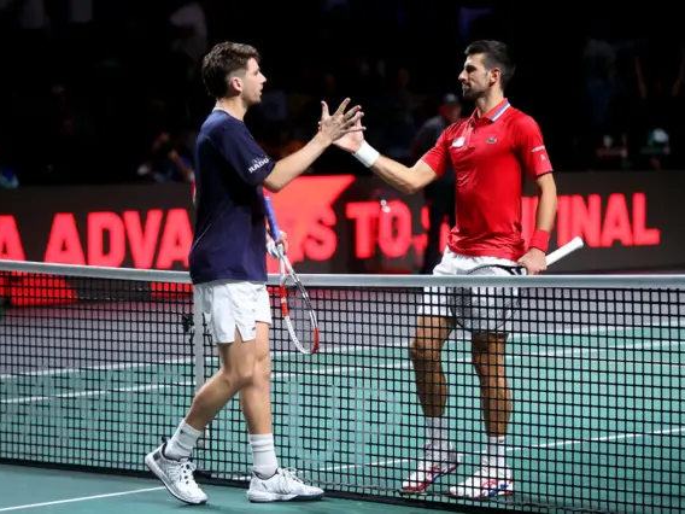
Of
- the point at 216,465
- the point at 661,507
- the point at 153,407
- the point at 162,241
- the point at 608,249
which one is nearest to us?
the point at 661,507

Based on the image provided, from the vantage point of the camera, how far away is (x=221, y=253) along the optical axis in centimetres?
1257

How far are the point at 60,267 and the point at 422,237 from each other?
1805 cm

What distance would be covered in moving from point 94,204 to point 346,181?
3.83m

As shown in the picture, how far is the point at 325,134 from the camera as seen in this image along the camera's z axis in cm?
1249

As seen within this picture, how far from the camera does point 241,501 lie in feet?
43.5

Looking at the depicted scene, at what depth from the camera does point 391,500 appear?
1333 centimetres

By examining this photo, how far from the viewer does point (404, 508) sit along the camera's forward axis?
42.9 feet

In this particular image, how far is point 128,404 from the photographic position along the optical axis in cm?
1813

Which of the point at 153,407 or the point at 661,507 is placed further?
the point at 153,407

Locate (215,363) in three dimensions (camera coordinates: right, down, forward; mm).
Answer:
(-903, 758, 20748)

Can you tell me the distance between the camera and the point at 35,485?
14111 millimetres

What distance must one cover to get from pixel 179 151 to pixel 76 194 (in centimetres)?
393

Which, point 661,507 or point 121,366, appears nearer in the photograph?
point 661,507

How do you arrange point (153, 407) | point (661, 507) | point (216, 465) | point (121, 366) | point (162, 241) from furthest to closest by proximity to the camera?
point (162, 241) > point (121, 366) > point (153, 407) > point (216, 465) > point (661, 507)

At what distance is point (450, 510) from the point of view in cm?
1291

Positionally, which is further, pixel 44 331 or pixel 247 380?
pixel 44 331

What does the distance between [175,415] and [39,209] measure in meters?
11.3

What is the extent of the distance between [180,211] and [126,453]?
1548 centimetres

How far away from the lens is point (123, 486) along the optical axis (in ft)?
46.0

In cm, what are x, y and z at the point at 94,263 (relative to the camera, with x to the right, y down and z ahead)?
(-243, 6, 2862)

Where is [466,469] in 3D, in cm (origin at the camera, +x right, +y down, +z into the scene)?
(63, 108, 1488)

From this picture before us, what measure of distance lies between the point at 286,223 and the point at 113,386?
36.2ft
